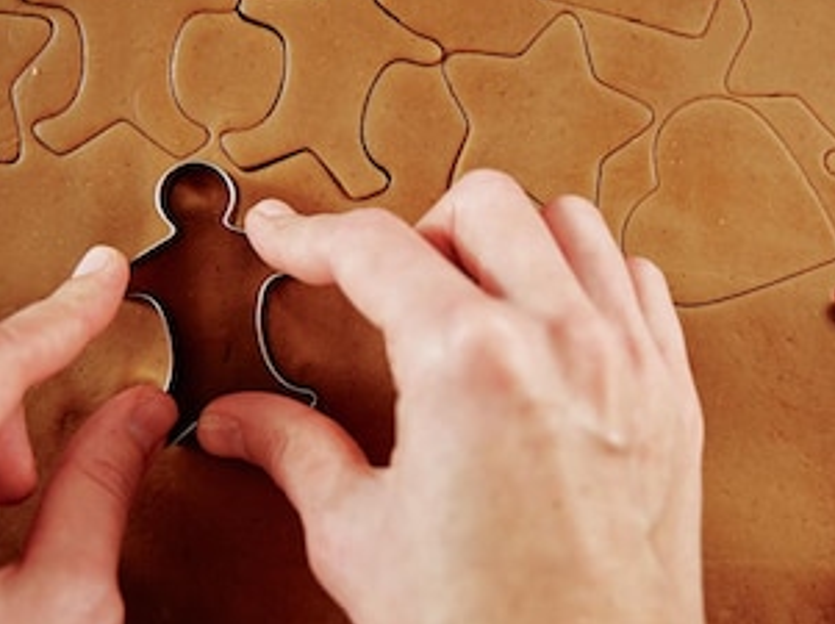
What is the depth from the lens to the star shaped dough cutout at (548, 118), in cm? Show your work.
Opposite edges: (461, 109), (650, 110)
Physical size across the view ~ 4.7 cm
Apparent size = sqrt((650 - 461)**2 + (110 - 109)**2) = 189 px
Focal length ~ 1500 px
Depth = focal length * physical size / apparent size = 1500 * 4.7 / 189 = 37.3 cm
